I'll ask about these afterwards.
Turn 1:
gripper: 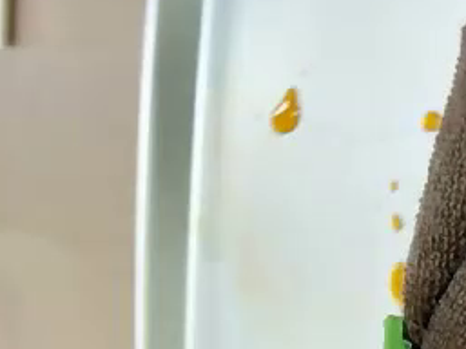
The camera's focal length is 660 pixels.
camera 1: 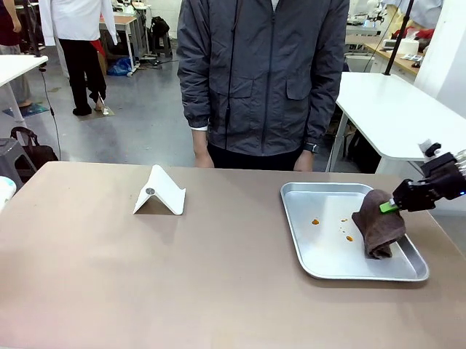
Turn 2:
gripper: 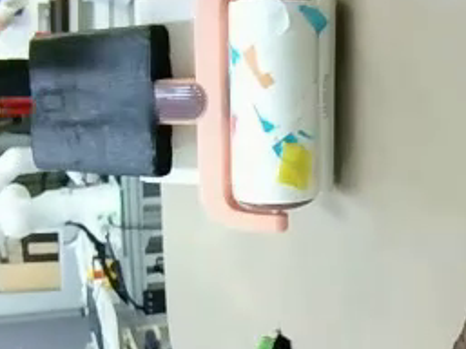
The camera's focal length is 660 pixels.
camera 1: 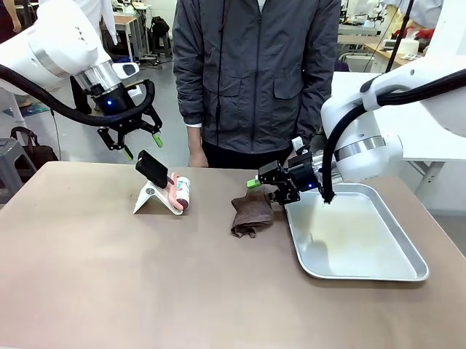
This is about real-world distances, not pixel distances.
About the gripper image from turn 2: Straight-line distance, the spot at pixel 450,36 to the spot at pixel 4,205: 187.4 centimeters.
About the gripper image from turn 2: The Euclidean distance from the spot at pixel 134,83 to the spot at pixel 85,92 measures 3.0 centimeters.
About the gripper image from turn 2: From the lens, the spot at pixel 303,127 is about 32.0 centimeters away.
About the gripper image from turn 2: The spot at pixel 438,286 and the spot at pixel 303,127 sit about 10.3 centimeters from each other.
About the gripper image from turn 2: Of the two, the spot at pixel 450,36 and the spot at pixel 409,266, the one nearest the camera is the spot at pixel 450,36.
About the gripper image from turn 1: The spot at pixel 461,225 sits 12.2 centimeters from the camera.
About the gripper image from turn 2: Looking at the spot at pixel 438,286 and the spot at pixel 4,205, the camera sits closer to the spot at pixel 438,286.
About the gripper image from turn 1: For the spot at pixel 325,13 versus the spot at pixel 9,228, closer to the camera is the spot at pixel 325,13.
